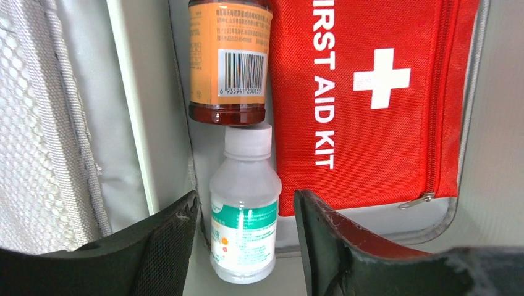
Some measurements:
(1) What's the approach distance from the fingertips to the orange label near (228,61)? Use meters. Number only.
Solution: 0.040
(2) Please tell me the depth of the green label near (244,209) as seen from the camera. Use meters. Number only.
Solution: 0.156
(3) Figure out whether the orange label near (228,61) lies left or right of the hand.
Solution: left
(4) How far should the hand move laterally to line up with the green label near (244,209)? Use meters.
Solution: left by 0.005
